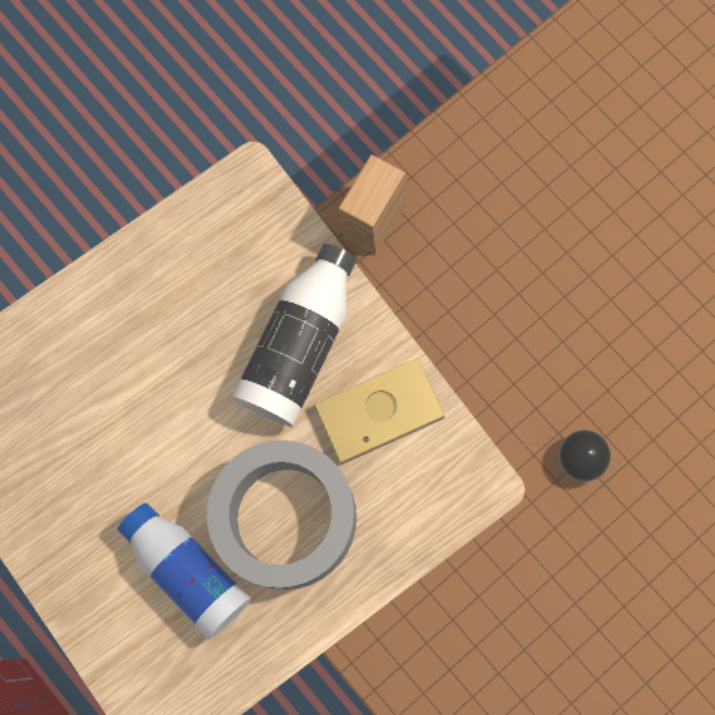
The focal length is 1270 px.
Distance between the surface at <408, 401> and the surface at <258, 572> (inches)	6.9 inches
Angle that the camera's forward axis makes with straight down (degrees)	12 degrees
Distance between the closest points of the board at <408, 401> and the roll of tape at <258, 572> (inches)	0.2 inches
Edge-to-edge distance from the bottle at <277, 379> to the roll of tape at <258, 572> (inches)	0.6 inches
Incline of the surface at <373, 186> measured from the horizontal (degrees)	0 degrees
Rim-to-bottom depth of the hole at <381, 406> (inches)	0.2 inches
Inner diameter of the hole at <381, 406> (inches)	1.0 inches
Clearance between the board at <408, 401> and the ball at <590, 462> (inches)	3.6 inches
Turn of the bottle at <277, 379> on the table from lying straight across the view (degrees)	65 degrees
